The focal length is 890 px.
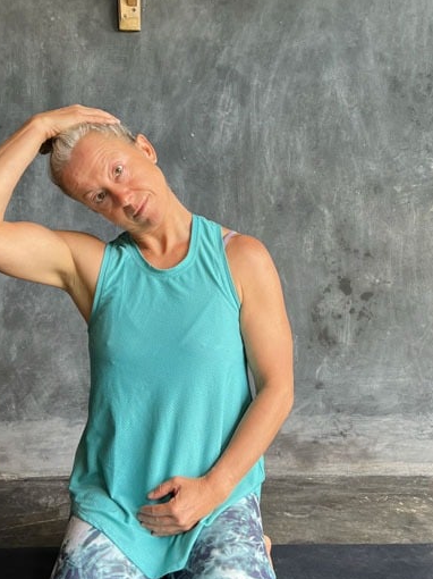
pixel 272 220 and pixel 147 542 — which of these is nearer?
pixel 147 542

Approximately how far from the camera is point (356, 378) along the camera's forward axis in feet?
11.1

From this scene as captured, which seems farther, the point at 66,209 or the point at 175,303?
the point at 66,209

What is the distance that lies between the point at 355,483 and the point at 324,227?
94cm

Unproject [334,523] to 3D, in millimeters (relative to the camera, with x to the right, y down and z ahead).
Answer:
(383, 753, 2950)

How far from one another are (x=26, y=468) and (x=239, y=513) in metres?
1.61

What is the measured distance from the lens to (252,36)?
10.6 feet

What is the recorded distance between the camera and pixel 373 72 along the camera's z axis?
10.6ft

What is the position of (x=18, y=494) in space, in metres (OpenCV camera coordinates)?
(-0.71, 0.73, 3.24)

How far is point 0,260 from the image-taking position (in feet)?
6.08

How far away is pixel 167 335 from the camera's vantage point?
6.32 ft

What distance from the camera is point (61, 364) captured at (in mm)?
3354

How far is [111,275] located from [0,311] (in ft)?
4.83

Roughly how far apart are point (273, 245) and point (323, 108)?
1.78ft

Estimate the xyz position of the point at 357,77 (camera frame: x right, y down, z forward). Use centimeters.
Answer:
(52, -78, 325)

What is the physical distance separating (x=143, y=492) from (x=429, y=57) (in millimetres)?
2061

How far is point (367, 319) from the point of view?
11.0 ft

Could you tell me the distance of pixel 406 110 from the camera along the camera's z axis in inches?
129

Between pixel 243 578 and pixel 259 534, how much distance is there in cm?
16

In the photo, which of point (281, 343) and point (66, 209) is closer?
point (281, 343)

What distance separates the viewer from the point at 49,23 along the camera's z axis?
3.21 m
